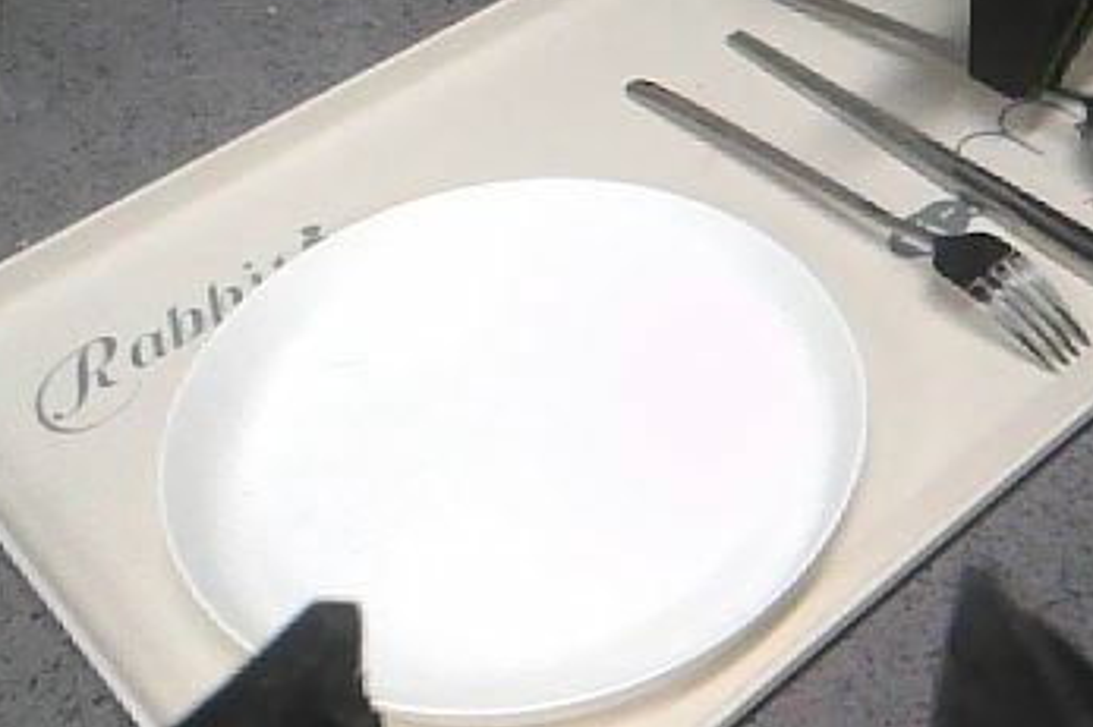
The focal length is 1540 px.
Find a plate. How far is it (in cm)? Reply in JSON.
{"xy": [511, 445], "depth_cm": 41.3}
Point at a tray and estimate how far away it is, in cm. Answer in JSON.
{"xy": [39, 476], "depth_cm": 42.1}
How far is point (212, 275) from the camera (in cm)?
47.5
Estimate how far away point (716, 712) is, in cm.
35.3
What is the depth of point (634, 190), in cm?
45.7
